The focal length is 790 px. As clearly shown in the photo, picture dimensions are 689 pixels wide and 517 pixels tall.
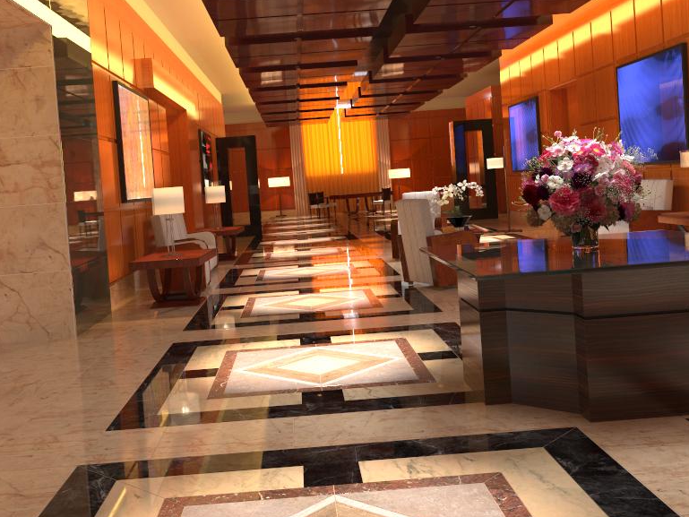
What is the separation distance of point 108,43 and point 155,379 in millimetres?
5323

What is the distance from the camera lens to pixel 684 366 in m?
3.82

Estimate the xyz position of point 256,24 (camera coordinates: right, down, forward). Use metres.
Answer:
(-1.12, -2.99, 9.95)

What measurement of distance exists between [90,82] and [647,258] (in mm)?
6017

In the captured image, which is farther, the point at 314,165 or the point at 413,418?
the point at 314,165

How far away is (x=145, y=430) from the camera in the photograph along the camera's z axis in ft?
13.5

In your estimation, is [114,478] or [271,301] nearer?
[114,478]

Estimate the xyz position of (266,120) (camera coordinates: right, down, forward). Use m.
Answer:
(-2.46, -4.35, 24.75)

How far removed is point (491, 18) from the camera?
1126cm

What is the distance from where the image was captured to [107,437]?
4.03 m

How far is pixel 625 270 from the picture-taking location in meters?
3.61

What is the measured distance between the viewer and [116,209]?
9.11 m

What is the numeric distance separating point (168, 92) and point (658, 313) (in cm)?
1012

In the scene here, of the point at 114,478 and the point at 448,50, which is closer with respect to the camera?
the point at 114,478

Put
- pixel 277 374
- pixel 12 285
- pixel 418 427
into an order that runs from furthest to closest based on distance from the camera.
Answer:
1. pixel 12 285
2. pixel 277 374
3. pixel 418 427

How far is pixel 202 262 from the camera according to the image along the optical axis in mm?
8244

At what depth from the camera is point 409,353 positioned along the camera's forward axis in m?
5.50

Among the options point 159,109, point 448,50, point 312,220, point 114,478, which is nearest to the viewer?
point 114,478

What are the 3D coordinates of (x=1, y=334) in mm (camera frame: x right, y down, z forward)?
(-3016, 670, 6915)

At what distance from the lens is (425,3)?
383 inches

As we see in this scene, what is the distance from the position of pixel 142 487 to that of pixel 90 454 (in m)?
0.58

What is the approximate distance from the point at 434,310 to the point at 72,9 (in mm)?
4441

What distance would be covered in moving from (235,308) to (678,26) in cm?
644
